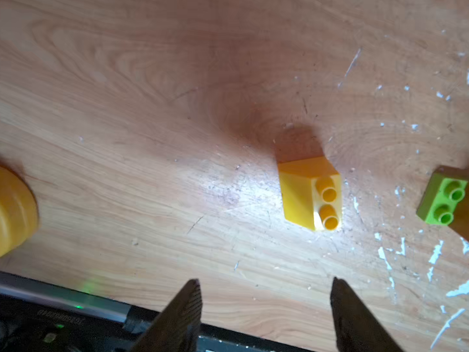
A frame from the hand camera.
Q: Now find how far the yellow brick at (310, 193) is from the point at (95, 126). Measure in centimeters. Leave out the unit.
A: 13.1
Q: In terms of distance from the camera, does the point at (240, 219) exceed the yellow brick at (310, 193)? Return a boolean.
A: true
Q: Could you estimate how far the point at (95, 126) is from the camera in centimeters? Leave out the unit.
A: 14.2
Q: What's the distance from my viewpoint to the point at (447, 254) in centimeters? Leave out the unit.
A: 14.9
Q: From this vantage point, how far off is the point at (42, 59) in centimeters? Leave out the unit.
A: 13.1
